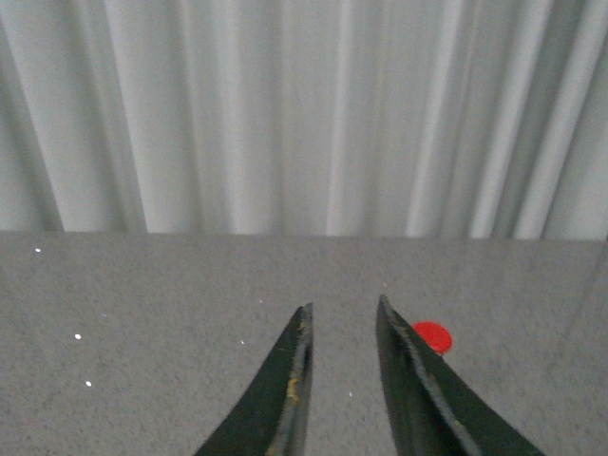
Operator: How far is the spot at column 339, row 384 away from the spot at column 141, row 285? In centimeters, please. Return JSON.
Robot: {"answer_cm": 30.9}
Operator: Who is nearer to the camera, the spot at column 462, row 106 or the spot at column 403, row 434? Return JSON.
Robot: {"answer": "spot at column 403, row 434"}
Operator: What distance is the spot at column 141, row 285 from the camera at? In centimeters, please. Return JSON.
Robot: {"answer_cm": 52.3}
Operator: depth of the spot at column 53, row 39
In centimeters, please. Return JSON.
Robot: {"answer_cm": 53.2}
